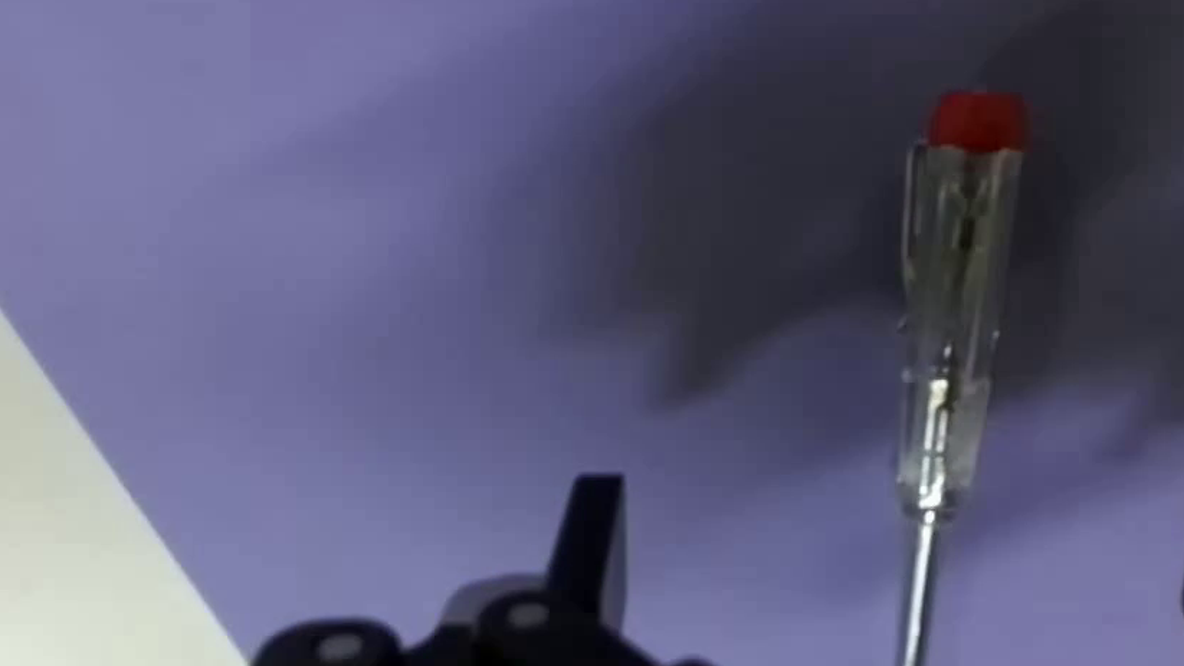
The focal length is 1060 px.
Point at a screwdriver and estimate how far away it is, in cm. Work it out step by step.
Position in the image: (953, 279)
Opposite edges: (899, 629), (974, 92)
Span in pixels = √((974 − 899)² + (629 − 92)²) = 542 px
Physical span ≈ 10.1 cm
Distance = focal length × physical span ÷ span in pixels = 1060 × 10.1 ÷ 542 = 19.8 cm
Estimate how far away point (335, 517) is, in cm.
20.9
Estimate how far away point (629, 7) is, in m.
0.180
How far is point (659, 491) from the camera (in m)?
0.204
